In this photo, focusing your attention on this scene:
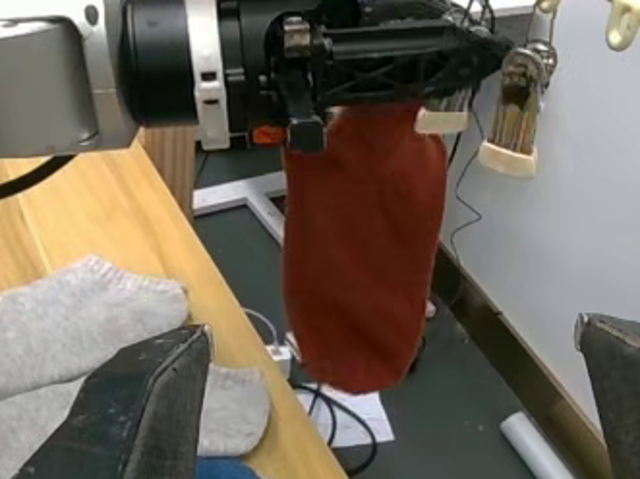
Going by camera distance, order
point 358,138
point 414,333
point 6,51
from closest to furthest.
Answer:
point 6,51 → point 358,138 → point 414,333

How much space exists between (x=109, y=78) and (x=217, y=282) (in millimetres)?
237

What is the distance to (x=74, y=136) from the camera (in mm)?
285

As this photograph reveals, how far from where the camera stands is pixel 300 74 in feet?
0.913

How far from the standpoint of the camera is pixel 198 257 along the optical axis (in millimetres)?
509

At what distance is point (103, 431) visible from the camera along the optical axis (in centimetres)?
7.2

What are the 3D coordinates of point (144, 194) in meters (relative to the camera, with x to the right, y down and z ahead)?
(-0.128, -0.033, 0.558)

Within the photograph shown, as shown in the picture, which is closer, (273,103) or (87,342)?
(273,103)

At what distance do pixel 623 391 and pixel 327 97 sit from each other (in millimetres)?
212

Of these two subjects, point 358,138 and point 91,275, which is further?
point 91,275

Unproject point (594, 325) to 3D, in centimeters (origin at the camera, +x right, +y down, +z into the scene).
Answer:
(3.8, 1.2, 10.2)

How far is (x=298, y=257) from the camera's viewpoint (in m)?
0.408

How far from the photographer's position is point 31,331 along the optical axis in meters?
0.426

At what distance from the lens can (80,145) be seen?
28.9 centimetres

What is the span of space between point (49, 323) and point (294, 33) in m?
0.250

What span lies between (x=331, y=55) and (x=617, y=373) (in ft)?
0.673

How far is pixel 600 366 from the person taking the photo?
98 millimetres
